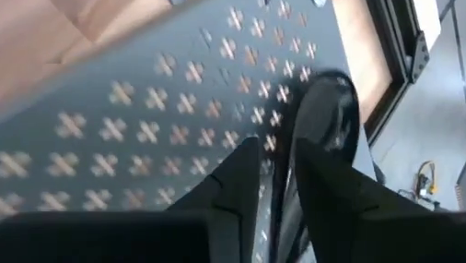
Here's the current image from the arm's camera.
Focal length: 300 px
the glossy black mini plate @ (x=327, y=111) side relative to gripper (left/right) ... right
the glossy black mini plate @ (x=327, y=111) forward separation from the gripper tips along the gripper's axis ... 3.6 centimeters
